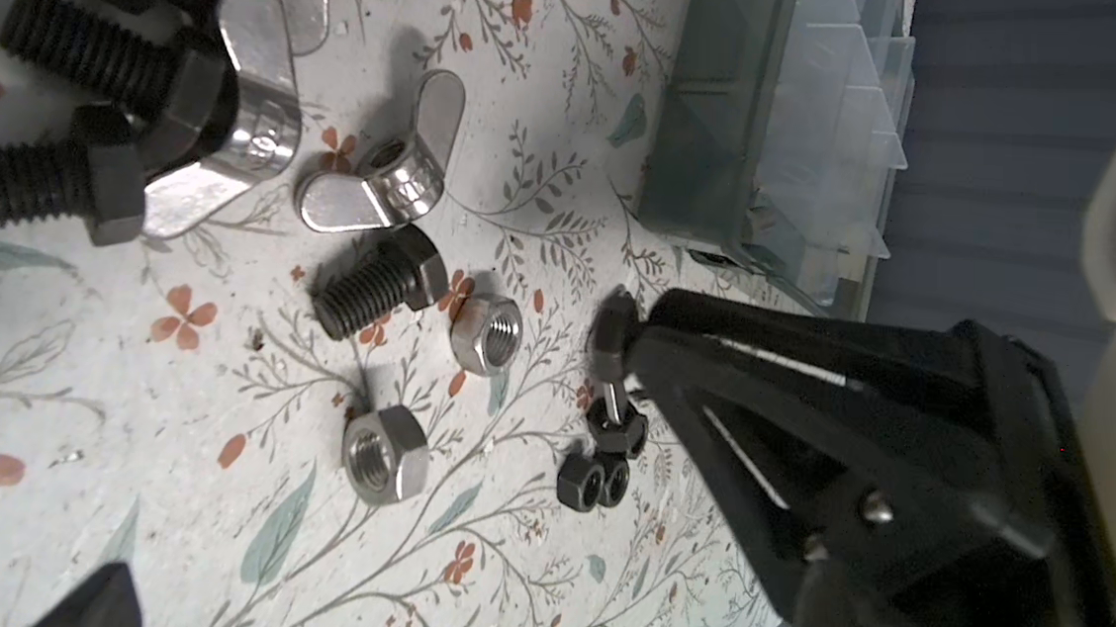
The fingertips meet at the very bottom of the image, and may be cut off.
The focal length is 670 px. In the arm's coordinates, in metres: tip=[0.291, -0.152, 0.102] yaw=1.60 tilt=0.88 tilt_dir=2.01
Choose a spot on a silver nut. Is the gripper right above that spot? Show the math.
Silver nut: pixel (384, 444)
Spot straight below the gripper: (169, 415)
Error right in the picture ≈ 0.049 m
Error up in the picture ≈ -0.019 m
Picture right, in the arm's axes = (cos(yaw), sin(yaw)) = (cos(1.60), sin(1.60)) = (-0.029, 1.000)
Picture up, in the arm's axes = (-sin(yaw), cos(yaw)) = (-1.000, -0.029)
Move = error right × picture right + error up × picture up = 0.049 × (-0.029, 1.000) + (-0.019) × (-1.000, -0.029) = (0.018, 0.050) m
Target = tip + move = (0.291, -0.152) + (0.018, 0.050) = (0.309, -0.102) m
Length of the move = √(0.018² + 0.050²) = 0.053 m
Lined up (within 0.02 m)? 0.053 ≥ 0.02, so no
